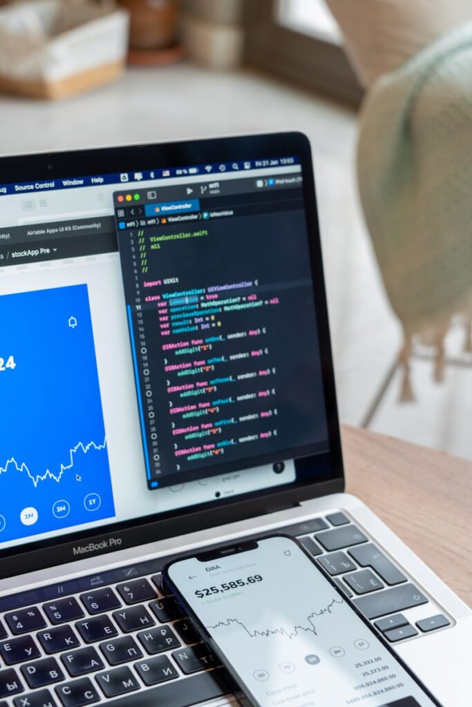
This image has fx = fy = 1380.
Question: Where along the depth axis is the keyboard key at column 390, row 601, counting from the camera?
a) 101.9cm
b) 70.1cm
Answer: b)

